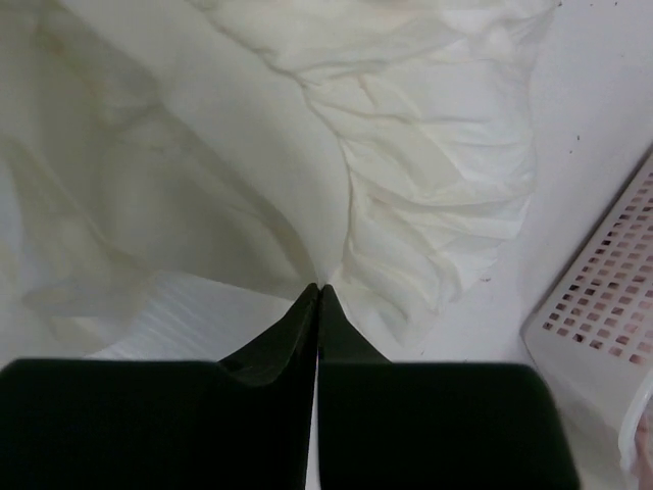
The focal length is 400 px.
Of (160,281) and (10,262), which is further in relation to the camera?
(160,281)

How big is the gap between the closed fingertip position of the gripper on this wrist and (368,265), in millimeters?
66

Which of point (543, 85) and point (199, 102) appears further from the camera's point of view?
point (543, 85)

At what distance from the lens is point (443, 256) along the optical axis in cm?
21.7

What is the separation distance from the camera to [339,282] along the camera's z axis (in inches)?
8.30

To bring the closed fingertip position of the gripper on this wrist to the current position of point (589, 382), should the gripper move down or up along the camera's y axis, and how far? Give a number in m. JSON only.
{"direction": "down", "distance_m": 0.081}

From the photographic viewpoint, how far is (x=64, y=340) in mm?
149

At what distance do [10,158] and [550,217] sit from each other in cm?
34.1

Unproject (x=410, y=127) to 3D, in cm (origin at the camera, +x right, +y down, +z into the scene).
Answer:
(3.5, -5.4, 18.7)

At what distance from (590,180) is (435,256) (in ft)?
0.716

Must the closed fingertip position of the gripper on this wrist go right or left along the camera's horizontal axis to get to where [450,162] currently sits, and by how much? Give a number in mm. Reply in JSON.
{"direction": "right", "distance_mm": 61}

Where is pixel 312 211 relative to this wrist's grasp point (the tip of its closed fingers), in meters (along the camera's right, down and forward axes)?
(-0.005, -0.033, 0.038)

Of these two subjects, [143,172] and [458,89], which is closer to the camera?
[143,172]

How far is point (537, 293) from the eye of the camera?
350 millimetres

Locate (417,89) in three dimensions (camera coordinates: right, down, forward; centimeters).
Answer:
(3.8, -7.0, 18.3)

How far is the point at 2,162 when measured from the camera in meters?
0.123

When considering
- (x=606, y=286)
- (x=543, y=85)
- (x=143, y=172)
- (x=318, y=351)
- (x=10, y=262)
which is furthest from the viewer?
(x=606, y=286)

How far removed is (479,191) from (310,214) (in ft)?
0.280

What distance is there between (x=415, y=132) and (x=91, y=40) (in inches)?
5.19

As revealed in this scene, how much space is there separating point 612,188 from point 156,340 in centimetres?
40.4

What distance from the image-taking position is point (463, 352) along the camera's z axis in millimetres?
312

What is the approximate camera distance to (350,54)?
17.1 cm

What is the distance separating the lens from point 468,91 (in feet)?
0.620

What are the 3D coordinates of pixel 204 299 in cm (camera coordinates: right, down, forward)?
(-5.8, 2.5, 17.7)

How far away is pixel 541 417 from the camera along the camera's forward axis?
0.031 metres

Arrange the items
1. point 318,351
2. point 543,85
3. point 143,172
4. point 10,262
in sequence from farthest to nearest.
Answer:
point 543,85 → point 143,172 → point 10,262 → point 318,351

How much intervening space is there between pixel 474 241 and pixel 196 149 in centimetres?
14.9
